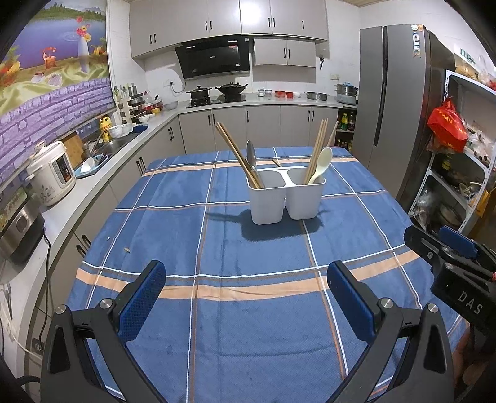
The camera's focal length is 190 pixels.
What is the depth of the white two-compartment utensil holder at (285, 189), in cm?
37.2
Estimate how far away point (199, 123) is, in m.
2.06
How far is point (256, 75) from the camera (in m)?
2.17
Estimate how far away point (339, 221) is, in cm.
39.6
